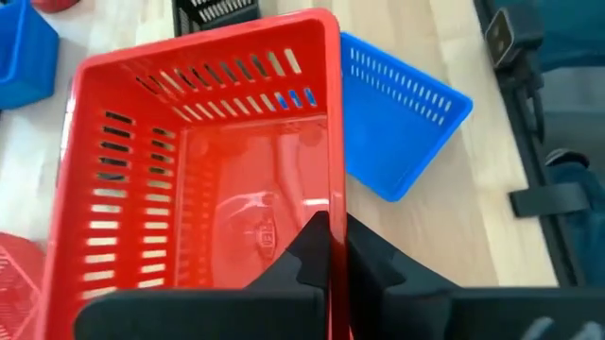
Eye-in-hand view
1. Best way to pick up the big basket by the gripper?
Pinch it by the rim.
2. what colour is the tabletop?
It's a light wood colour.
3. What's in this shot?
A dark gripper at a large slotted plastic basket, with other baskets around it on a light wooden surface.
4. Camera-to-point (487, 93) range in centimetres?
32.1 cm
